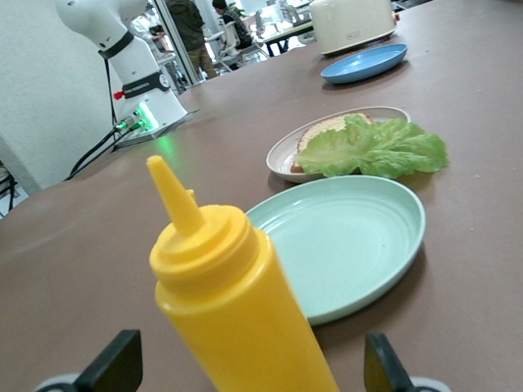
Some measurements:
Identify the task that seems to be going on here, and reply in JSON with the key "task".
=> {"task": "preparing a sandwich"}
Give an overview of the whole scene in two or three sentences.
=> The view looks across a brown tabletop from a gripper whose dark fingertips show at the bottom edge. A yellow squeeze bottle is up close, with a pale green plate, a plate holding bread and a lettuce leaf, and a blue plate beyond it. A white robot arm with a green light is mounted at the left, and people and chairs are visible in the background.
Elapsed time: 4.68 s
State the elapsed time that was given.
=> 4.68 s
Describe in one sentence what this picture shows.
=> A yellow squeeze bottle stands in the foreground on a brown table, with plates, bread, lettuce, a cream-coloured appliance and a white robot arm behind it.
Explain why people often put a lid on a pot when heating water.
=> A lid traps heat and steam, so the water boils sooner and uses less energy.
